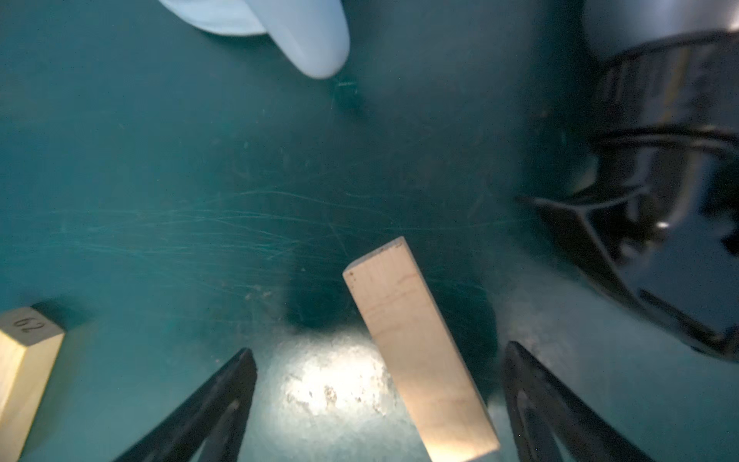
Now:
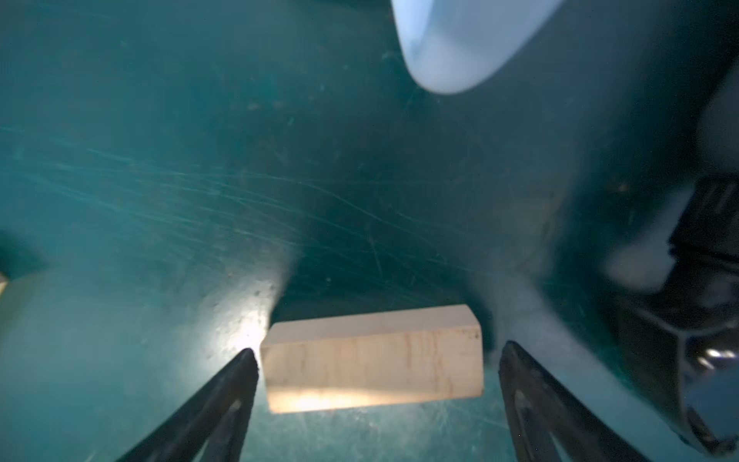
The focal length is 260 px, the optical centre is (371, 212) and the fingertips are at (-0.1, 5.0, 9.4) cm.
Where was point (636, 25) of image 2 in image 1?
out of view
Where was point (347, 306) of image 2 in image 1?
[325, 291]
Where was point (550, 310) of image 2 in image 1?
[516, 248]
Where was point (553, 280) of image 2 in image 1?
[507, 218]
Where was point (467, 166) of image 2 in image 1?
[396, 137]
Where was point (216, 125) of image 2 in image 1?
[193, 164]
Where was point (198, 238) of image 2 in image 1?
[195, 260]
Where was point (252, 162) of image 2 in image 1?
[223, 186]
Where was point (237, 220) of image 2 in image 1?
[221, 236]
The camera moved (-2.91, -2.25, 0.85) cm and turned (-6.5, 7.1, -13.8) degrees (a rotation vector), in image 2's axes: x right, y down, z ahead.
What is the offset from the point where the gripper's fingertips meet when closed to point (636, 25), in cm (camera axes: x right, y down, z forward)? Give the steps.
In image 1: out of view, so can't triangulate
Depth by eye: about 8.4 cm
Right of the camera: about 8.7 cm
Down from the camera: about -5.7 cm
Offset = (right, down, depth) - fingertips = (8.7, -5.7, 8.4) - (-0.1, 5.0, 9.4) = (8.8, -10.7, -1.0) cm
Between the fingers? no
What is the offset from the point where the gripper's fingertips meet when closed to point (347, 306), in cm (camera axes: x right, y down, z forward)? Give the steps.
In image 1: (325, 291)
Lens distortion: small
Corrected for the turn = (325, 291) rotated by (6.5, -7.1, 13.8) degrees = (278, 245)
Shift in x = 278 - 347 = -69 px
Pixels from centre = 278 - 371 = -93 px
Depth = (focal length * move right - pixels from centre * move ahead) / shift = (260 * (-2.91) - (-93) * 0.85) / (-69) = (-756.6 - (-79.05)) / (-69) = -677.55 / (-69) = 9.8 cm
Right of the camera: about -0.9 cm
Down from the camera: about 3.4 cm
Offset = (right, down, depth) - fingertips = (-0.9, 3.4, 9.8) - (-0.1, 5.0, 9.4) = (-0.8, -1.6, 0.4) cm
Between the fingers? maybe
